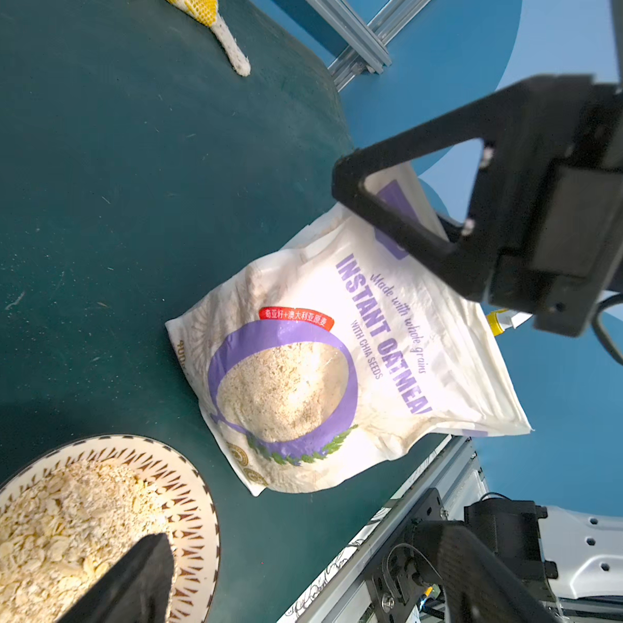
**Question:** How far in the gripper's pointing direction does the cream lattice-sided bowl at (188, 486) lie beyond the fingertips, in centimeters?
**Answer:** Approx. 7 cm

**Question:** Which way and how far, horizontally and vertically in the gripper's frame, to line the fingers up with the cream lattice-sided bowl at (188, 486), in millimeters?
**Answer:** Left 66 mm; down 69 mm

